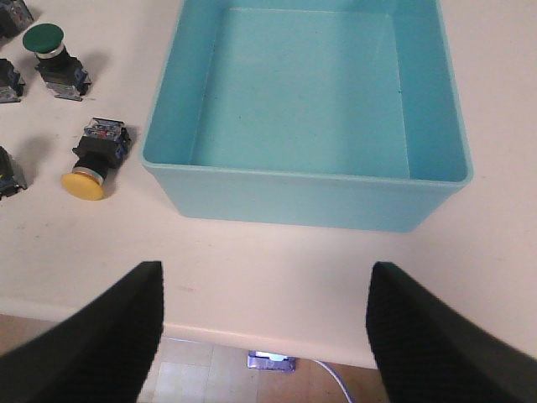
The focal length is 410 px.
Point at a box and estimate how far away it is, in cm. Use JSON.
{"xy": [306, 112], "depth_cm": 44.3}
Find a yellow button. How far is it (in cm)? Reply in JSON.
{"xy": [79, 185], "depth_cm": 37.9}
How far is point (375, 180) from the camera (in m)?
0.287
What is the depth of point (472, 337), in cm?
7.7
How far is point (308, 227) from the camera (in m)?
0.385
